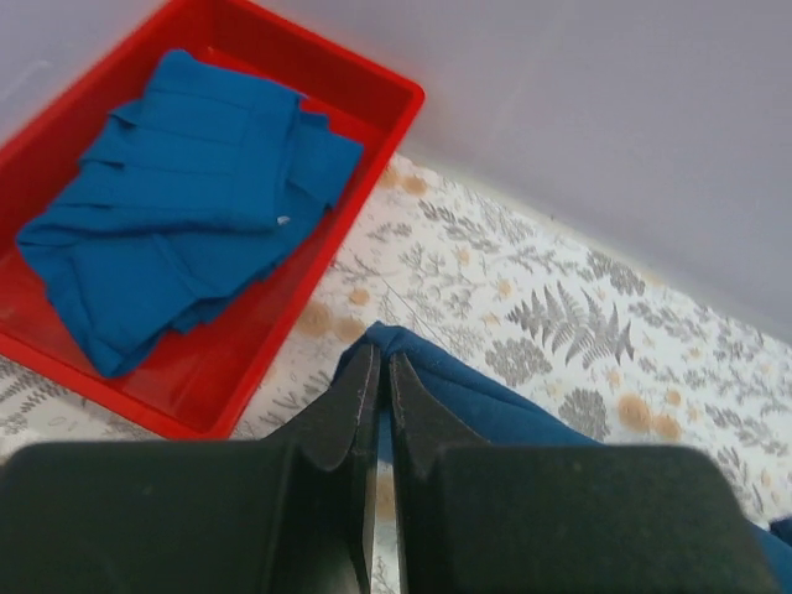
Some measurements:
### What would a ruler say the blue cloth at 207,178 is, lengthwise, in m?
around 0.308 metres

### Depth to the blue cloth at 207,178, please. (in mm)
The blue cloth at 207,178 sits about 459 millimetres away.

